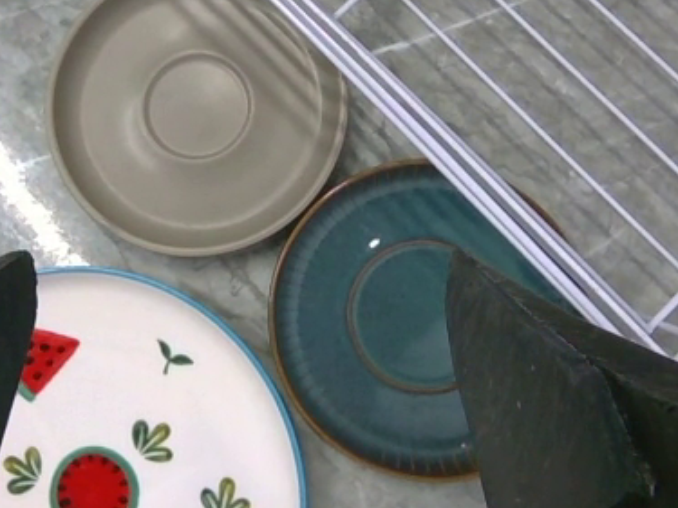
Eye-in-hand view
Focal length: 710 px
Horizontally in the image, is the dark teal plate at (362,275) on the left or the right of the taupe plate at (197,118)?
right
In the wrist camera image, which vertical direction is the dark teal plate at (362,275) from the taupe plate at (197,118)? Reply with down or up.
down
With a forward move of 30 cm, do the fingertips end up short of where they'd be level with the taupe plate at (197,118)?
no
